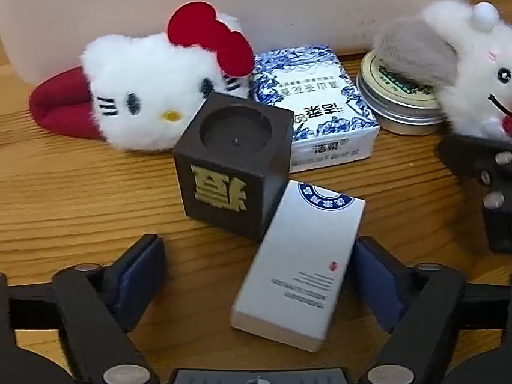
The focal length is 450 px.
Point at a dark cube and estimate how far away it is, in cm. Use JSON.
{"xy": [231, 155], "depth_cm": 13.8}
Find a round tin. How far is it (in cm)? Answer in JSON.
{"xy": [405, 107], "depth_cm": 19.5}
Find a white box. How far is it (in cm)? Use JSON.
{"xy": [285, 302], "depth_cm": 13.6}
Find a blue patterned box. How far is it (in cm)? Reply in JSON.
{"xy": [335, 128], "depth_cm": 18.1}
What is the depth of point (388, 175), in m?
0.19
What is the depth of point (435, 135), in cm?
21.0
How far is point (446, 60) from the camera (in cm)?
18.4
